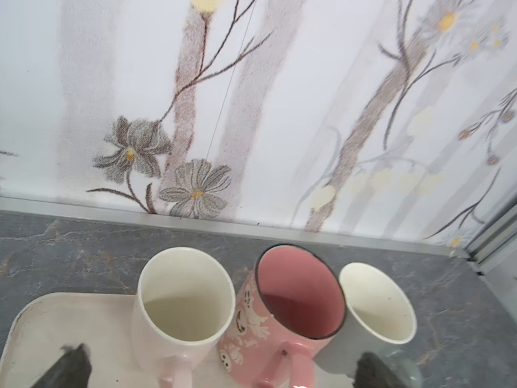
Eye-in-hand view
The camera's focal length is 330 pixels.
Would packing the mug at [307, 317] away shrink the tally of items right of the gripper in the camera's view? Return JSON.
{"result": "yes"}
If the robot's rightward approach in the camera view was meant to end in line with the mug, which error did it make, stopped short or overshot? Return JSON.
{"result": "stopped short"}
